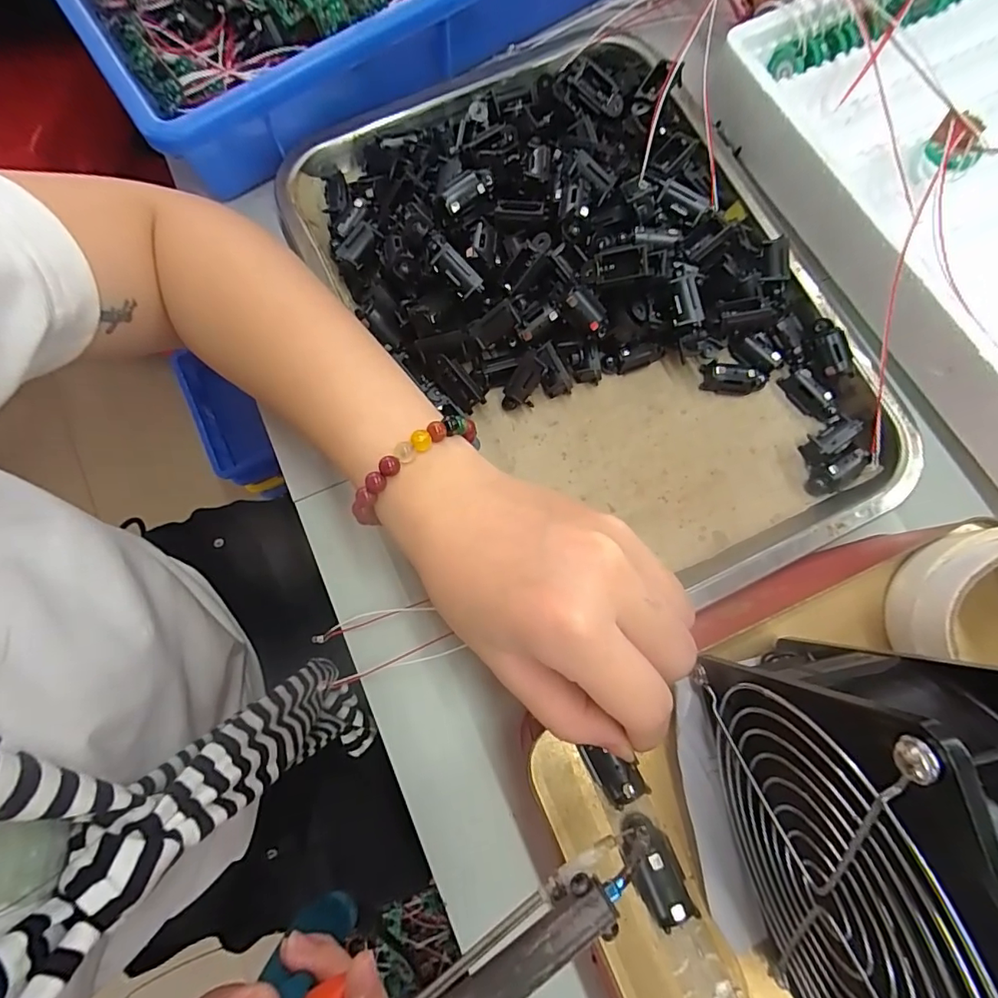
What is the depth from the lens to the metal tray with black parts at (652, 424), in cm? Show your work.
Edge pixels: (401, 109), (883, 623)
Real size across the line of sight ≈ 39.7 cm
Size in pixels = √((883 − 401)² + (623 − 109)²) = 705 px
Focal length ≈ 510 px
Distance from the camera = focal length × real size / size in pixels = 510 × 39.7 / 705 = 28.7 cm
